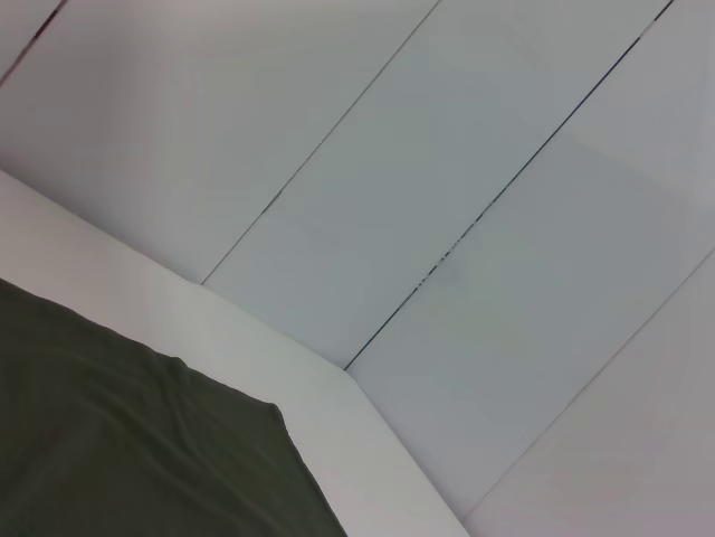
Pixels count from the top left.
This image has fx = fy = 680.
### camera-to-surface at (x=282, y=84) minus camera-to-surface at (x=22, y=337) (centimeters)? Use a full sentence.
Behind the surface at (x=22, y=337), at a greater camera distance, sits the surface at (x=282, y=84), by 40.2 cm.

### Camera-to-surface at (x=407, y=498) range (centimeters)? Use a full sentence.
The distance from the camera to the surface at (x=407, y=498) is 94.3 cm.

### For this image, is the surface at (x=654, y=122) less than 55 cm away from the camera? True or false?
False.

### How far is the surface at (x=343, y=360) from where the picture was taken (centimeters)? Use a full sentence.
From where the picture was taken, the surface at (x=343, y=360) is about 129.9 cm away.

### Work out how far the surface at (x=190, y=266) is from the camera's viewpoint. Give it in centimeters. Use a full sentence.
The z-distance from the camera to the surface at (x=190, y=266) is 103.6 cm.

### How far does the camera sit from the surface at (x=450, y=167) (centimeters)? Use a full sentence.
In this image, the depth of the surface at (x=450, y=167) is roughly 116.8 cm.

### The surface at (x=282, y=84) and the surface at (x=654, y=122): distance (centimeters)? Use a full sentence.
Taking depth into account, the surface at (x=282, y=84) and the surface at (x=654, y=122) are 59.0 cm apart.

